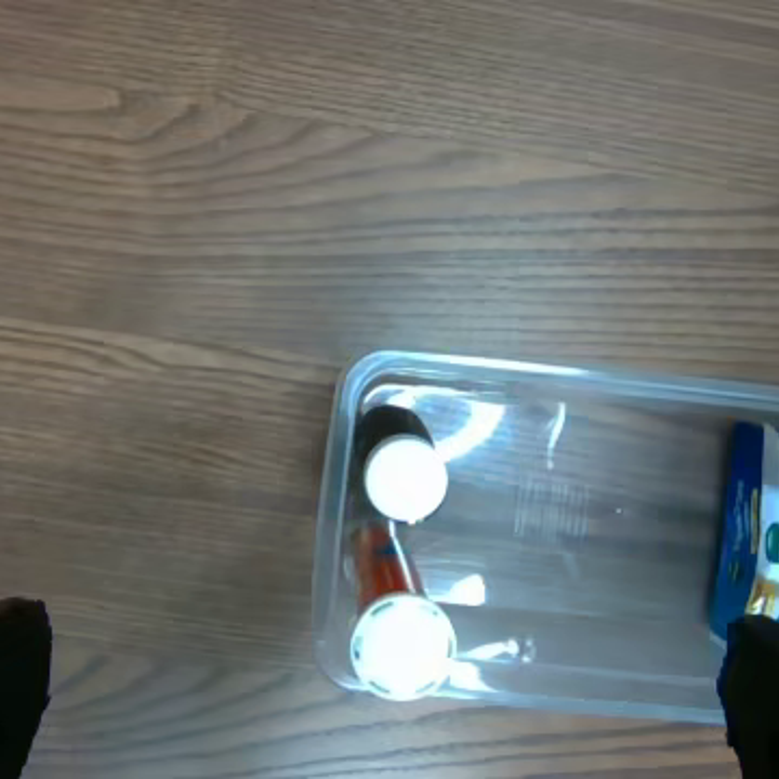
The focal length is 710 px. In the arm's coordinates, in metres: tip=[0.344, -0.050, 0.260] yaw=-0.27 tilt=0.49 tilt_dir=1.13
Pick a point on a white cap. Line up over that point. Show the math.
White cap: at (403, 635)
Going straight down, the gripper lands at: (335, 470)
Gap right in the image ≈ 0.013 m
Gap up in the image ≈ -0.025 m
Image right, in the arm's axes = (cos(yaw), sin(yaw)) = (cos(-0.27), sin(-0.27)) = (0.964, -0.267)
Image up, in the arm's axes = (-sin(yaw), cos(yaw)) = (0.267, 0.964)
Move = gap right * image right + gap up * image up = 0.013 * (0.964, -0.267) + (-0.025) * (0.267, 0.964) = (0.006, -0.028) m
Target = tip + move = (0.344, -0.050) + (0.006, -0.028) = (0.350, -0.078) m
Length of the move = sqrt(0.006^2 + (-0.028)^2) = 0.029 m
Already lined up (within 0.02 m)? 0.029 >= 0.02, so no
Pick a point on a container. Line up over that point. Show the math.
Container: at (561, 552)
Going straight down, the gripper lands at: (335, 470)
Gap right in the image ≈ 0.119 m
Gap up in the image ≈ -0.044 m
Image right, in the arm's axes = (cos(yaw), sin(yaw)) = (cos(-0.27), sin(-0.27)) = (0.964, -0.267)
Image up, in the arm's axes = (-sin(yaw), cos(yaw)) = (0.267, 0.964)
Move = gap right * image right + gap up * image up = 0.119 * (0.964, -0.267) + (-0.044) * (0.267, 0.964) = (0.103, -0.074) m
Target = tip + move = (0.344, -0.050) + (0.103, -0.074) = (0.447, -0.124) m
Length of the move = sqrt(0.103^2 + (-0.074)^2) = 0.127 m
Already lined up (within 0.02 m)? 0.127 >= 0.02, so no
